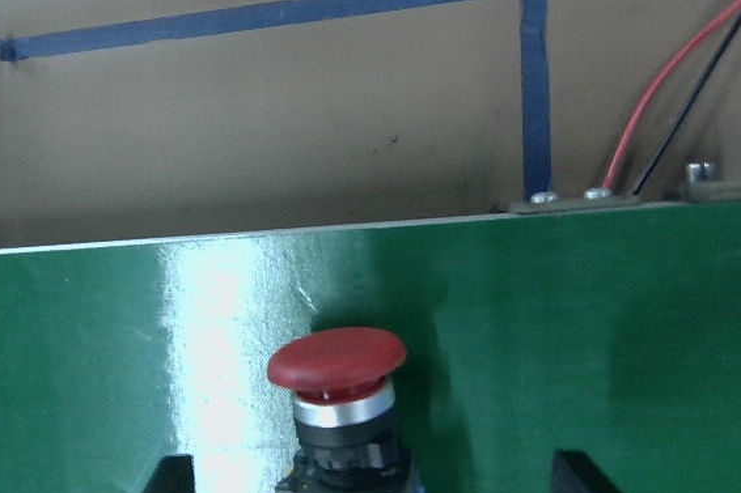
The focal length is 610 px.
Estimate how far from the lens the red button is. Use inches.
6.6 in
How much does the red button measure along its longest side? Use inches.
1.6 in
